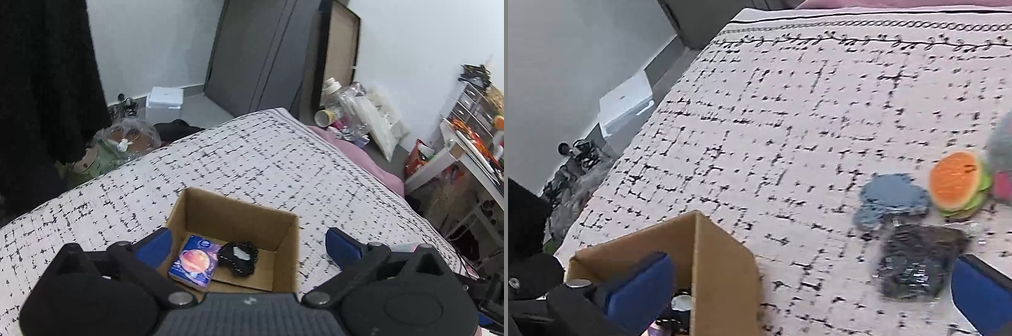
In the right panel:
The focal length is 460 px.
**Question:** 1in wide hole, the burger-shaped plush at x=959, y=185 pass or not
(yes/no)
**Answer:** No.

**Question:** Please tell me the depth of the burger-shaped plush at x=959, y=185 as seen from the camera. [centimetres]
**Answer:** 35.3cm.

